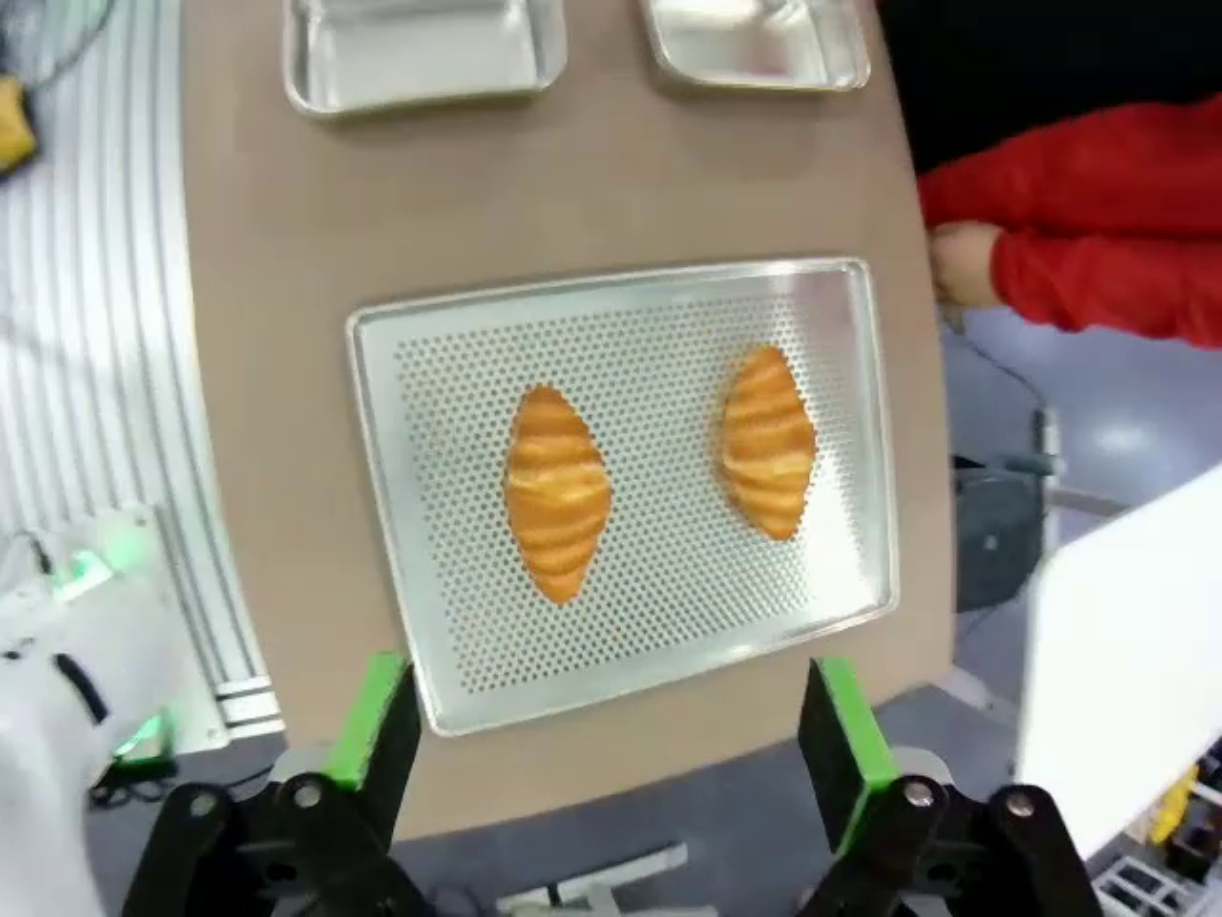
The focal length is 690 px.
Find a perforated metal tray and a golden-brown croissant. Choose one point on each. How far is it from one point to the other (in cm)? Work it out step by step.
Perforated metal tray: at (690, 593), depth ≈ 52.8 cm
Golden-brown croissant: at (558, 488), depth ≈ 44.2 cm
Difference in the image plane ≈ 12.6 cm
Depth difference = 52.8 - 44.2 = 8.6 cm
Total distance = sqrt(difference in the image plane^2 + depth difference^2) = sqrt(12.6^2 + 8.6^2) = 15.3 cm
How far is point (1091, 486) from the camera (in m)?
1.921
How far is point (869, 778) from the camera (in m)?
0.093
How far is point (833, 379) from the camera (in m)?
0.545
